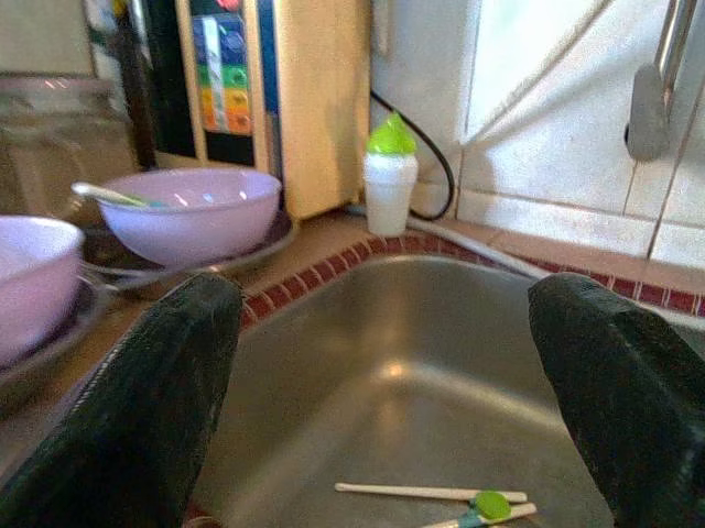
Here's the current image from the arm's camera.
<question>Let me know the depth of the spot at <318, 118>. Report lengths in metres. No need to be exact.</question>
<answer>0.42 m</answer>
<question>For my depth test, please say which of the spot at <279, 323> and the spot at <24, 419> is the farther object.</question>
<answer>the spot at <279, 323></answer>
<question>Tell me the distance between the camera and the spot at <453, 485>. Report lengths in metres. No need to be exact.</question>
<answer>0.36 m</answer>
<question>Which is closer to the camera if you compare the spot at <75, 125> and the spot at <304, 491>?</question>
<answer>the spot at <304, 491></answer>
<question>i need the depth for the spot at <375, 470>
Report lengths in metres. No need to be exact.</question>
<answer>0.38 m</answer>
